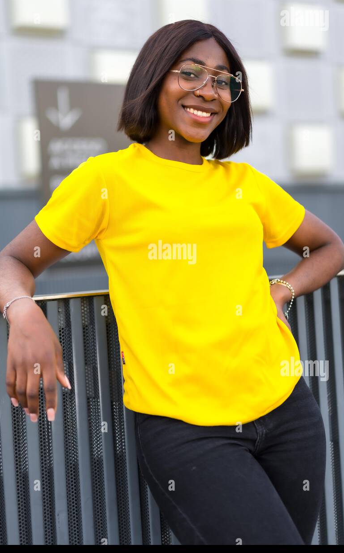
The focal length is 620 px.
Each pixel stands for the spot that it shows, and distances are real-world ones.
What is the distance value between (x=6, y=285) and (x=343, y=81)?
5.98 m

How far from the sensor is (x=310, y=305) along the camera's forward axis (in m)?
1.65

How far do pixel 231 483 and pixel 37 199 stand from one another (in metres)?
4.16

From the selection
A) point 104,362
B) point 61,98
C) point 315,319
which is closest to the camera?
point 104,362

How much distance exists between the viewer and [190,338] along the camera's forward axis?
109 cm

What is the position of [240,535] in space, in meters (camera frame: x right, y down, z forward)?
(0.11, 0.43, 1.03)

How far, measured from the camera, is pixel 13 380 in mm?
1008

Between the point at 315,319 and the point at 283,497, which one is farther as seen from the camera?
the point at 315,319

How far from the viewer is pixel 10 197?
485 cm

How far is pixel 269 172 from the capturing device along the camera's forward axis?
19.8 feet

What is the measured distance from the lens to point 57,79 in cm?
493

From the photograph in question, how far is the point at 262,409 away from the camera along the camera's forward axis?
112 centimetres

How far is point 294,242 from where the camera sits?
1.44 m

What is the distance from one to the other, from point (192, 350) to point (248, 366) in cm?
11

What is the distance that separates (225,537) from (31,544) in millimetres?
478

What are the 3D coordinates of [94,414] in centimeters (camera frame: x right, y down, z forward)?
(-17, 30, 136)

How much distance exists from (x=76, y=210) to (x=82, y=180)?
0.06m

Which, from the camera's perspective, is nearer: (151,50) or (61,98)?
(151,50)

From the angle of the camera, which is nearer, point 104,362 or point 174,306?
point 174,306

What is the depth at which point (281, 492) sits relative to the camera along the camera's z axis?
3.80ft

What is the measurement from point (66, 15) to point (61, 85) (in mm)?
597

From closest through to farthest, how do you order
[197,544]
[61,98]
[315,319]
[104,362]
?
[197,544]
[104,362]
[315,319]
[61,98]

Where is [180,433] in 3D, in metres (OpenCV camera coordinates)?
(0.02, 0.27, 1.08)
